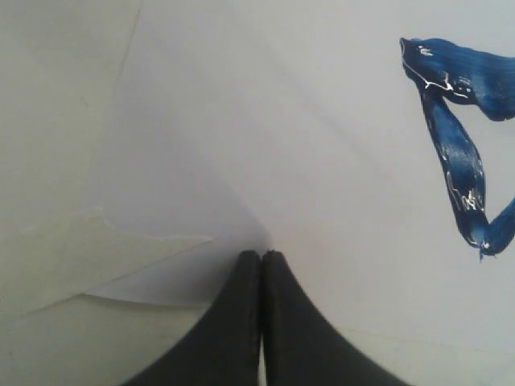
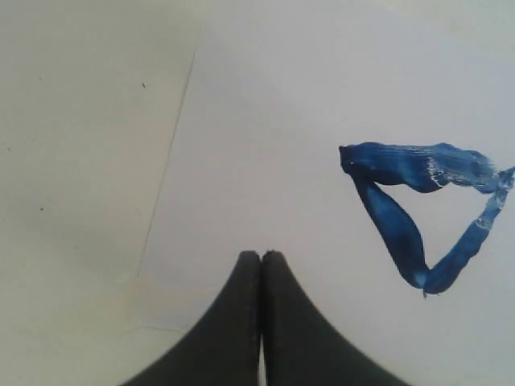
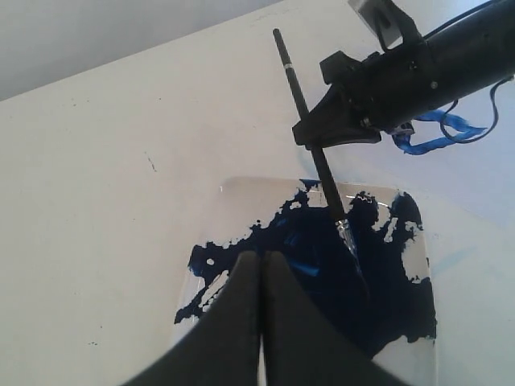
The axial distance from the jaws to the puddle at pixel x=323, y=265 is twenty-six centimetres.
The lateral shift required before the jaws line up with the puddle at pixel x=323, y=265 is seven centimetres right.
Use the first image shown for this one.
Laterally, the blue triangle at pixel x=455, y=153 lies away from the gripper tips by nine centimetres right.
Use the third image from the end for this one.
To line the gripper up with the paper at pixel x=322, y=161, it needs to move two centimetres right.
